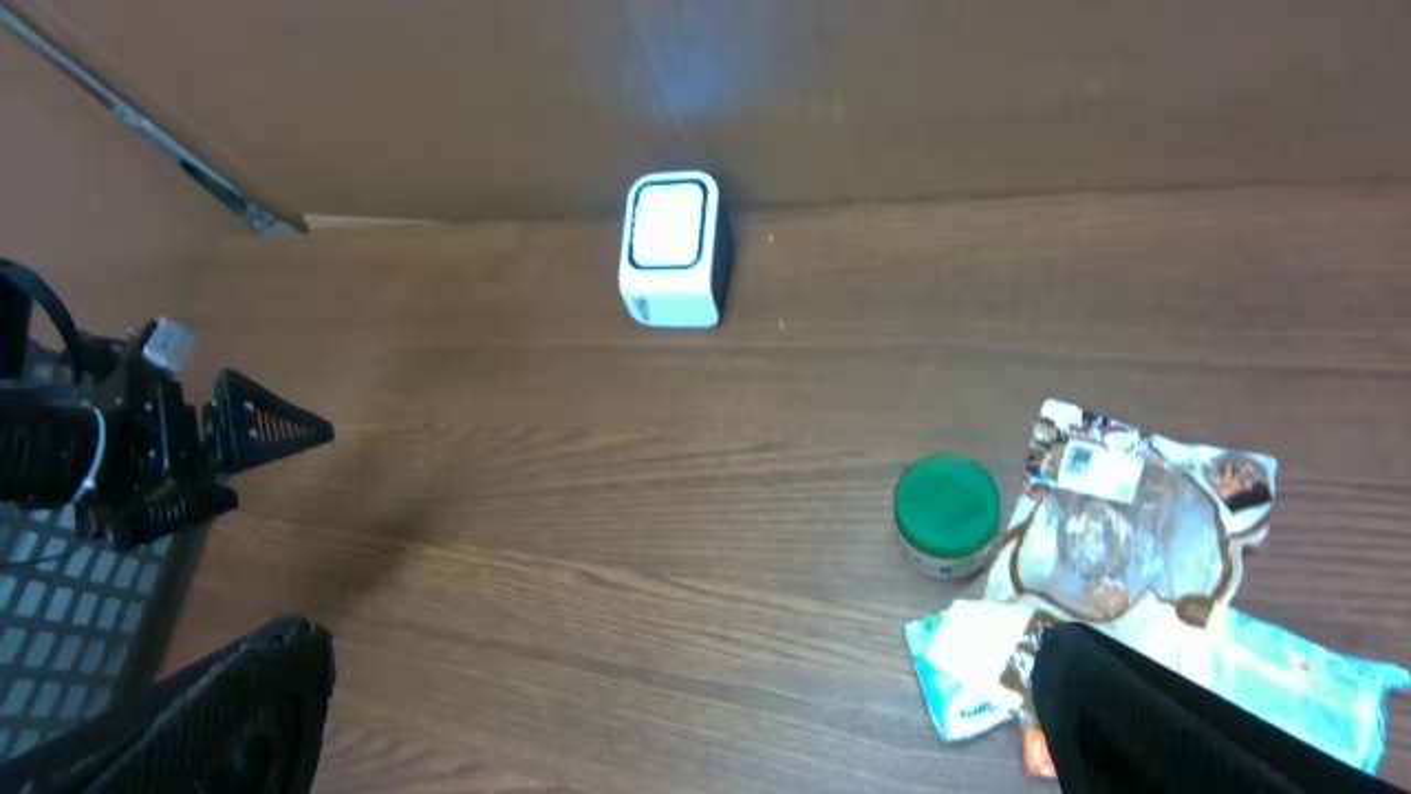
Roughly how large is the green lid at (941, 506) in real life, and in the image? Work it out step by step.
True size ≈ 6.3 cm
Edge pixels: (896, 506), (999, 506)
Size in the image = 999 − 896 = 103 px
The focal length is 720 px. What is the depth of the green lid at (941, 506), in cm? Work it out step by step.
Distance = focal length × true size ÷ size in the image = 720 × 6.3 ÷ 103 = 44.0 cm
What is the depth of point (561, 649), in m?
0.576
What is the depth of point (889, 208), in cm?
68.0
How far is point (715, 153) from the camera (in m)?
0.690
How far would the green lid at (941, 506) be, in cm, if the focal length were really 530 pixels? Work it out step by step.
Distance = focal length × true size ÷ size in the image = 530 × 6.3 ÷ 103 = 32.4 cm
